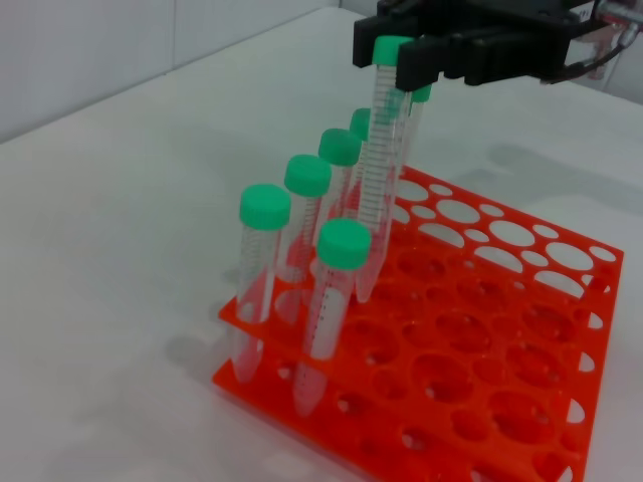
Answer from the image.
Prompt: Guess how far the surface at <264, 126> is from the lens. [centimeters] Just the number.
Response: 55.7

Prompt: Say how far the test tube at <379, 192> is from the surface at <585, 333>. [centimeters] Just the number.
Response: 14.1

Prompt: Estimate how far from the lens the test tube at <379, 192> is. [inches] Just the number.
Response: 10.6

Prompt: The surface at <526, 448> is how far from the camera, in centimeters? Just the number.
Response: 25.1

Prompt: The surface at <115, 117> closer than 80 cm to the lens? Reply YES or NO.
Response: YES

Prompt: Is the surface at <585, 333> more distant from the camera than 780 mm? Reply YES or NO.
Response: NO

